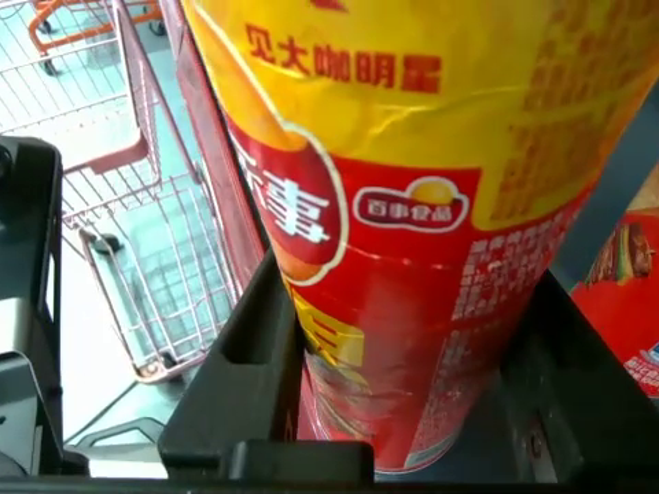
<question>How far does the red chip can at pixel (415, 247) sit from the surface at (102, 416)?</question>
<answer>128.3 centimeters.</answer>
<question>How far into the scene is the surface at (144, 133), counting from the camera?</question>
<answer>67.7 centimeters.</answer>
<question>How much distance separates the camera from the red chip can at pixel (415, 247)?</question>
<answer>6.3 centimeters.</answer>
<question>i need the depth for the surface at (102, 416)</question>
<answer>113.9 centimeters.</answer>
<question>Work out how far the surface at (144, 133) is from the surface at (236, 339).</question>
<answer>66.3 centimeters.</answer>
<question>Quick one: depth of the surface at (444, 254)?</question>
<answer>6.4 centimeters.</answer>
